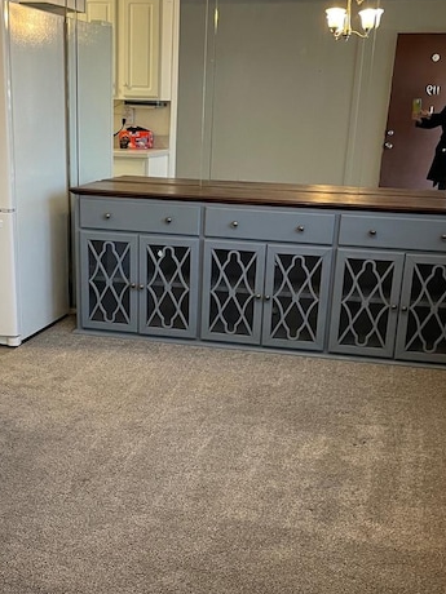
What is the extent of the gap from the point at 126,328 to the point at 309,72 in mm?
1788

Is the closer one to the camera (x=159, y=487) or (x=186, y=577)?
(x=186, y=577)

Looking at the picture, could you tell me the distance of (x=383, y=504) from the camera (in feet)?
8.55

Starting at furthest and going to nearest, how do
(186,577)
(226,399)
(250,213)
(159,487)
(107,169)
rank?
(107,169) → (250,213) → (226,399) → (159,487) → (186,577)

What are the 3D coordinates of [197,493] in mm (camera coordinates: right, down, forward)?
(-89, 681, 2615)

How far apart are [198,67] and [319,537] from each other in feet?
10.3

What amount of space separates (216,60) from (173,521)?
305 centimetres

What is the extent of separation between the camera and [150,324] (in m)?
4.38

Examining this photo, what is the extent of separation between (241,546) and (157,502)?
0.37 metres

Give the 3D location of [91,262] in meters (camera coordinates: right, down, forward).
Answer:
(-0.75, -0.19, 4.40)

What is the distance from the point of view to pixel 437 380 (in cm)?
389

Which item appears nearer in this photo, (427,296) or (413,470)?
(413,470)

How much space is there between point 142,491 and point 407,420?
132 cm

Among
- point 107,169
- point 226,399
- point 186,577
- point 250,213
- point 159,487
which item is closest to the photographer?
point 186,577

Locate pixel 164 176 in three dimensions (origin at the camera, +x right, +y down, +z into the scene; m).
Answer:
(-0.37, -0.74, 4.91)

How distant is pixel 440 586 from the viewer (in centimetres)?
214

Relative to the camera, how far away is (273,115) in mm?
4639

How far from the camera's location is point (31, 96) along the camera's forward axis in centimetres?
415

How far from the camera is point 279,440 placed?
10.1 feet

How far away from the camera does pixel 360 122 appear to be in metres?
4.54

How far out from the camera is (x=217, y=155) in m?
4.72

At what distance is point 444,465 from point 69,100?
300 cm

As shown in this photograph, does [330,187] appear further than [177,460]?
Yes
